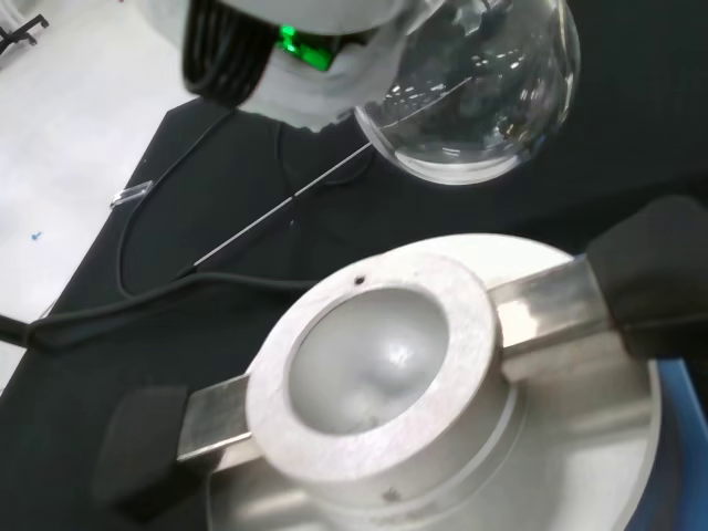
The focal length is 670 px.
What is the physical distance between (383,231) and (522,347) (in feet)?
0.846

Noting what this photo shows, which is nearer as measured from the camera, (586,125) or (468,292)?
(468,292)

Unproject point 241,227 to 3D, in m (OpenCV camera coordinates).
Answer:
(-0.087, -0.030, 0.511)

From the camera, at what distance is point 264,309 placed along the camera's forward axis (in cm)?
42.6

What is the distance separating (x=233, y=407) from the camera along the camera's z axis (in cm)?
20.7

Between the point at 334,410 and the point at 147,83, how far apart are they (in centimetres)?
324.7

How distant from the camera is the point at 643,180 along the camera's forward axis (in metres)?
0.353

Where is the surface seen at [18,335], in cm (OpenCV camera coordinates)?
(-27.2, 5.6, 54.9)

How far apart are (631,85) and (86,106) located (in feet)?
11.051

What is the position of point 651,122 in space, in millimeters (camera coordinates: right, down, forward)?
(164, -81, 380)

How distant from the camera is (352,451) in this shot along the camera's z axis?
17.0 centimetres

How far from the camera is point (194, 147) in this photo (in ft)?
2.139

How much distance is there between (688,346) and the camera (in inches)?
6.18

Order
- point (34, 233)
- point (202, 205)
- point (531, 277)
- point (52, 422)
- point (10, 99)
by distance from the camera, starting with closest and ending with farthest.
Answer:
point (531, 277) < point (52, 422) < point (202, 205) < point (34, 233) < point (10, 99)

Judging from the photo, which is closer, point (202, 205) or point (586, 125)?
point (586, 125)

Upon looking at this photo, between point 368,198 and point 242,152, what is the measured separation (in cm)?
18.4

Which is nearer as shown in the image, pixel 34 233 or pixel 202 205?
pixel 202 205

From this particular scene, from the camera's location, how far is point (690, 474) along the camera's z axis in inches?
7.38

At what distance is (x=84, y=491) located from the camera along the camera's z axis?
389mm

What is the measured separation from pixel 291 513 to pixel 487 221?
0.231 metres

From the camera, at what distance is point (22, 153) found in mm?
3328

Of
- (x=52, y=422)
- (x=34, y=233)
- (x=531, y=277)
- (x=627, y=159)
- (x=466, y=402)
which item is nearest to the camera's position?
(x=466, y=402)

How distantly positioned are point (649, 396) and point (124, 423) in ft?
0.522
